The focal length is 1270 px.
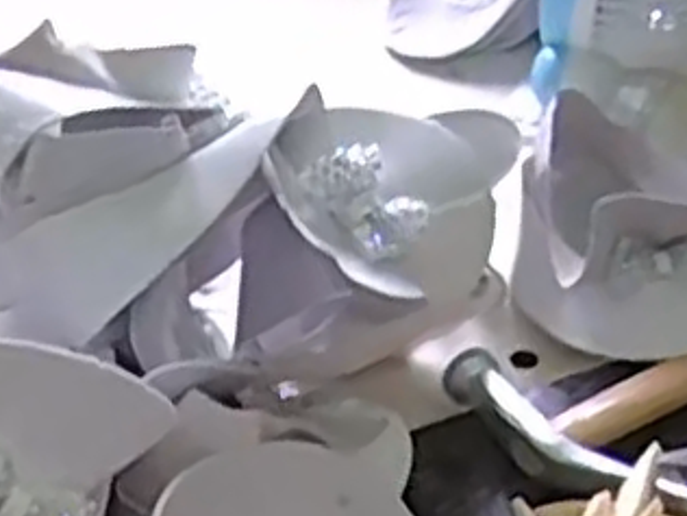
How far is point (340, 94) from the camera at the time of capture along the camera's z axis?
99.1cm

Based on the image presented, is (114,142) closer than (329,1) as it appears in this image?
Yes

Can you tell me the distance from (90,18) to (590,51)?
483 mm

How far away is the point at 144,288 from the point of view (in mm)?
531

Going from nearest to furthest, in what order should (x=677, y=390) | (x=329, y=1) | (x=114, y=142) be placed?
1. (x=114, y=142)
2. (x=677, y=390)
3. (x=329, y=1)

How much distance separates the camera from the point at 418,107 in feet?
3.148

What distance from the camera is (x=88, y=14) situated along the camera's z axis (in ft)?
3.746

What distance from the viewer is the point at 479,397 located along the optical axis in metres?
0.621

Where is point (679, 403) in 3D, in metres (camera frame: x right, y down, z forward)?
(0.161, 0.069, 0.622)

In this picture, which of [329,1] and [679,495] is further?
[329,1]

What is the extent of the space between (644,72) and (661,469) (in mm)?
407

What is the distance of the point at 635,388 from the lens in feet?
2.029

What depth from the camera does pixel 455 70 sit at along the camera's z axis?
95.8 centimetres

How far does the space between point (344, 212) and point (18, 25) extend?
2.266ft

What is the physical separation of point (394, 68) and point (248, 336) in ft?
1.472

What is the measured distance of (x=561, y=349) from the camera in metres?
0.683

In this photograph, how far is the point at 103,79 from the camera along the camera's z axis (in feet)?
1.937

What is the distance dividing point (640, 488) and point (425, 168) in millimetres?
162

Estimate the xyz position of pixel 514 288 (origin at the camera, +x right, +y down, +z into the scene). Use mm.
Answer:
(95, 16, 714)

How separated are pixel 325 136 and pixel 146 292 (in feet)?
0.349

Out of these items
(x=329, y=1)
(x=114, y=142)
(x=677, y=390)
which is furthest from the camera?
(x=329, y=1)

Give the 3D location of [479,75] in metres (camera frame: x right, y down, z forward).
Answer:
(0.102, -0.137, 0.950)
